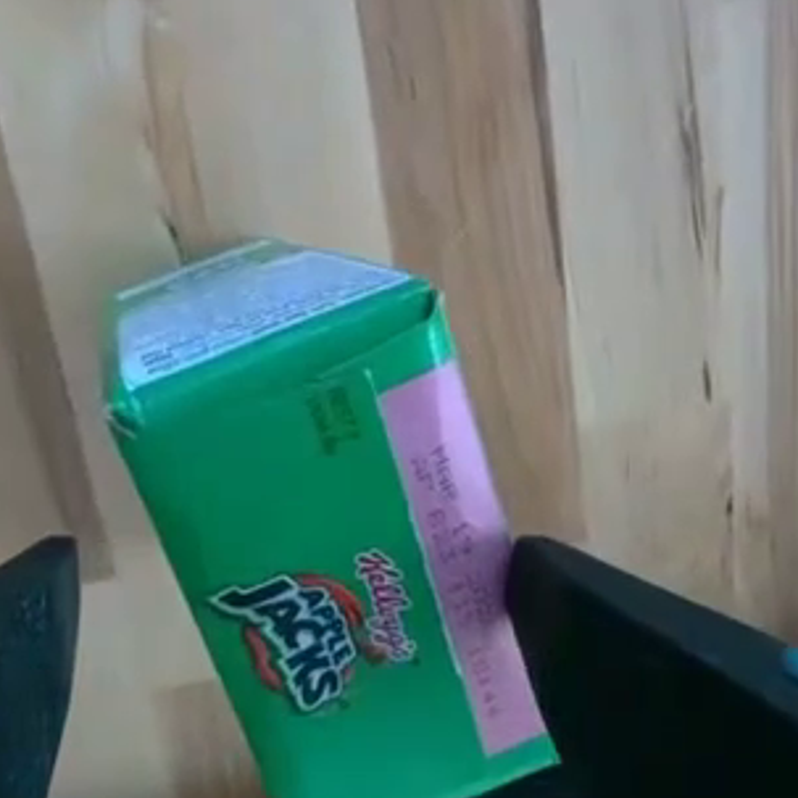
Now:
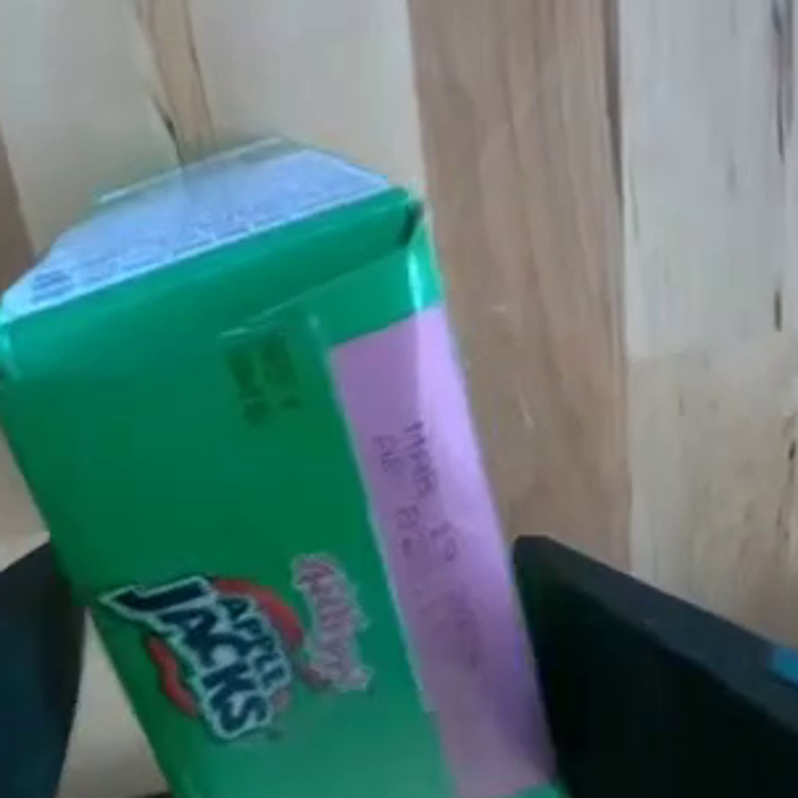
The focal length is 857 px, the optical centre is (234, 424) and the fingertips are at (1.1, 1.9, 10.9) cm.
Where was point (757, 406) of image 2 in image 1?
[694, 467]
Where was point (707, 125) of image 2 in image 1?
[633, 227]
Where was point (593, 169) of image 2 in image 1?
[539, 266]
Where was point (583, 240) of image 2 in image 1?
[533, 325]
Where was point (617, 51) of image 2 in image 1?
[553, 168]
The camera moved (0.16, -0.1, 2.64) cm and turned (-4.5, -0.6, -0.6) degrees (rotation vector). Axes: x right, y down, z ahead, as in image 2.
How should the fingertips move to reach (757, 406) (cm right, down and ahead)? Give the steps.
Same point in image 1: (694, 467)
Lens distortion: small
Without the rotation = (694, 467) rotated by (4.5, 0.6, 0.6) degrees = (705, 405)
Disparity in x = 705 - 757 = -52 px
Pixels from centre = 705 - 234 = 471 px
Depth = (focal length × move right - pixels from centre × move ahead) / disparity = (857 × 0.16 - 471 × 2.64) / (-52) = (137.12 - 1243.44) / (-52) = -1106.32 / (-52) = 21.3 cm
Right of the camera ≈ 13.2 cm
Down from the camera ≈ -0.4 cm
Offset = (right, down, depth) - fingertips = (13.2, -0.4, 21.3) - (1.1, 1.9, 10.9) = (12.1, -2.3, 10.4) cm
Between the fingers? no
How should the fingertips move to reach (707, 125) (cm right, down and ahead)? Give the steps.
Same point in image 1: (633, 227)
Lens distortion: small
Without the rotation = (633, 227) rotated by (4.5, 0.6, 0.6) degrees = (655, 158)
Disparity in x = 655 - 707 = -52 px
Pixels from centre = 655 - 234 = 421 px
Depth = (focal length × move right - pixels from centre × move ahead) / disparity = (857 × 0.16 - 421 × 2.64) / (-52) = (137.12 - 1111.44) / (-52) = -974.32 / (-52) = 18.7 cm
Right of the camera = (x - centre x) × depth / focal length = (707 - 234) × 18.7 / 857 = 10.3 cm
Down from the camera = (y - centre y) × depth / focal length = (125 - 424) × 18.7 / 857 = -6.5 cm
Offset = (right, down, depth) - fingertips = (10.3, -6.5, 18.7) - (1.1, 1.9, 10.9) = (9.2, -8.4, 7.8) cm
Between the fingers? no
